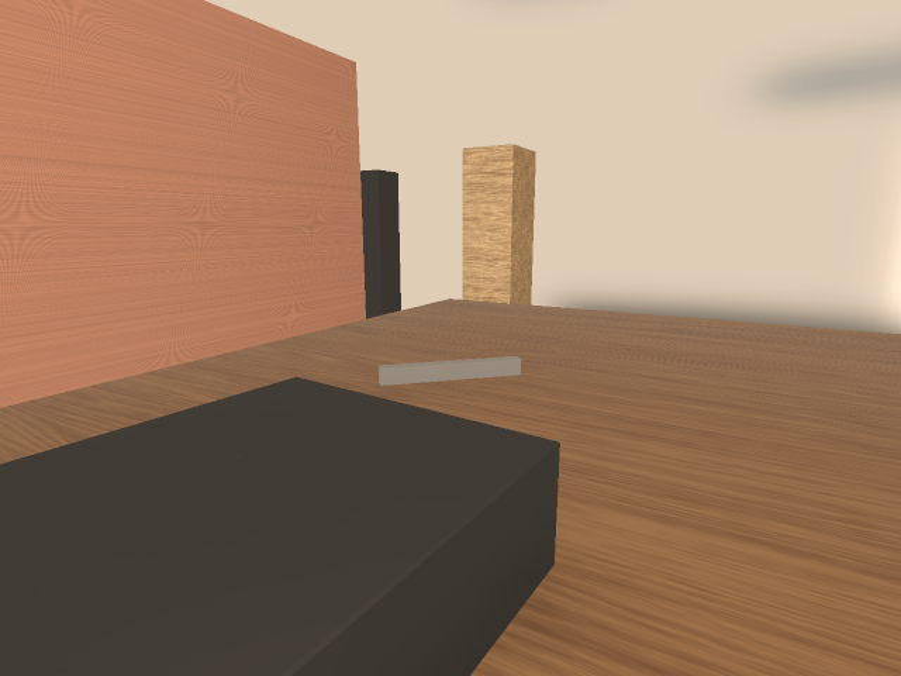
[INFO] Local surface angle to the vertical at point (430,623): 0 degrees
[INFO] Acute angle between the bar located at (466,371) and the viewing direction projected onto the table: 76 degrees
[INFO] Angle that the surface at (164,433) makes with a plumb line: 90 degrees
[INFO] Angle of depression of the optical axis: 12 degrees
